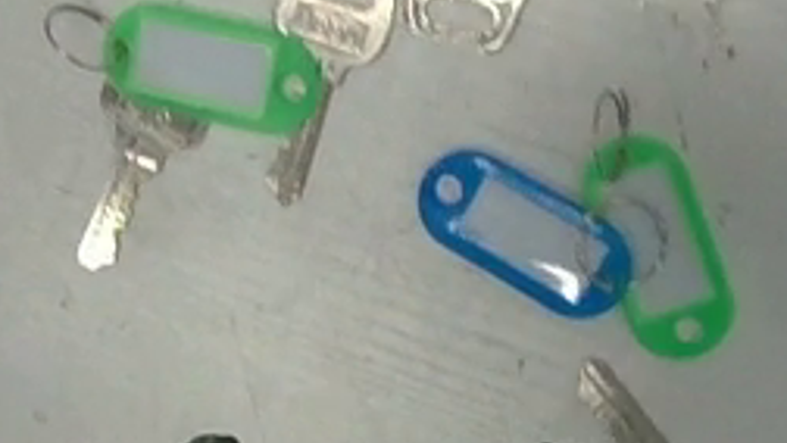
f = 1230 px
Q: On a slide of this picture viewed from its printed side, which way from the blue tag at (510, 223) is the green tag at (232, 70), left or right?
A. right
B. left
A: B
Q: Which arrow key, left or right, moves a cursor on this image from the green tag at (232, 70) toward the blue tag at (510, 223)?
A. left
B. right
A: B
